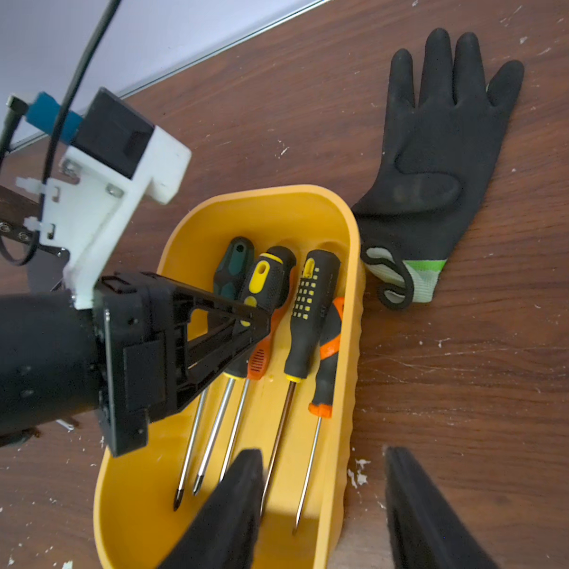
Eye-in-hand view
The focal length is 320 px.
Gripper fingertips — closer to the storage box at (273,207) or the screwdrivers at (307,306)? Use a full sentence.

If you compare the storage box at (273,207) and the screwdrivers at (307,306), the one nearest the gripper jaws is the screwdrivers.

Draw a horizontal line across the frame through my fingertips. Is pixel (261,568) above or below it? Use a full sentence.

Pixel (261,568) appears below the fingertips in the frame.

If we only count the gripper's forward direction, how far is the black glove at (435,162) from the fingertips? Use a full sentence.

Counting only the direction the gripper points, the black glove at (435,162) is ahead of the jaw tips by 204 mm.

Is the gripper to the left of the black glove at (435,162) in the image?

Yes.

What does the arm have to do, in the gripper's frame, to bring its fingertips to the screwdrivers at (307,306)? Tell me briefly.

You'd move 7 mm left, 31 mm down and 145 mm forward.

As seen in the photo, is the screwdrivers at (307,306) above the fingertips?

Yes.

